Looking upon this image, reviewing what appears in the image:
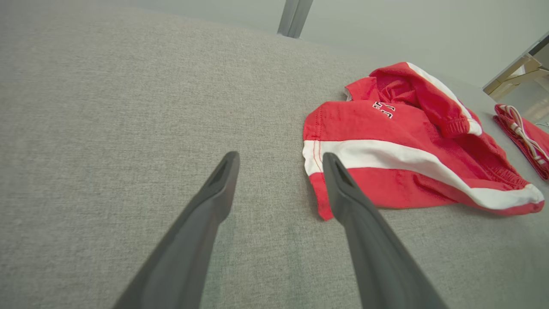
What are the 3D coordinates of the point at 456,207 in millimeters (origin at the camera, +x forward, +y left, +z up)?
(227, -202, -66)

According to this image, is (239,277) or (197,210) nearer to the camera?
(197,210)

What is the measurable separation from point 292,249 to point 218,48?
25.4cm

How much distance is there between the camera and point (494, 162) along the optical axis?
25.2 cm

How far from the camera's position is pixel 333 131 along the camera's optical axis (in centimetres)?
21.4

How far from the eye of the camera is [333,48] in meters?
0.395

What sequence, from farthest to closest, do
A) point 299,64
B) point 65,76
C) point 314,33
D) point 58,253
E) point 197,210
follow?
point 314,33, point 299,64, point 65,76, point 58,253, point 197,210

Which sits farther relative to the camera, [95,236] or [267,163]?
[267,163]

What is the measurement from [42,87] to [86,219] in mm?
137

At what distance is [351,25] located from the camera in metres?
0.658

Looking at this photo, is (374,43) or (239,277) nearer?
(239,277)

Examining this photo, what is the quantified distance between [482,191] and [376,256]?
24.0 centimetres

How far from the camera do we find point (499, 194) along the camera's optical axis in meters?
0.212

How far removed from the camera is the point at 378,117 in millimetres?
208

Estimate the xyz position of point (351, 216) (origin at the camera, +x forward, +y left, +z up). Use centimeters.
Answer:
(7.3, -2.7, -2.4)

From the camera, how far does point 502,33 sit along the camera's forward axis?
0.727 m

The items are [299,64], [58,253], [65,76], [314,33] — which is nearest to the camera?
[58,253]

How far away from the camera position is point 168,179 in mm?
158

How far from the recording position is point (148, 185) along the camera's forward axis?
0.499ft

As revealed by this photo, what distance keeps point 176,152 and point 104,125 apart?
0.063 m

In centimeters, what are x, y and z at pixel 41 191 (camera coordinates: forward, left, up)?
(13.2, 15.5, -2.9)

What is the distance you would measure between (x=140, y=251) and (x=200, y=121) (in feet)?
0.369

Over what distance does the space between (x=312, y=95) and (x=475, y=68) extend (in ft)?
3.380
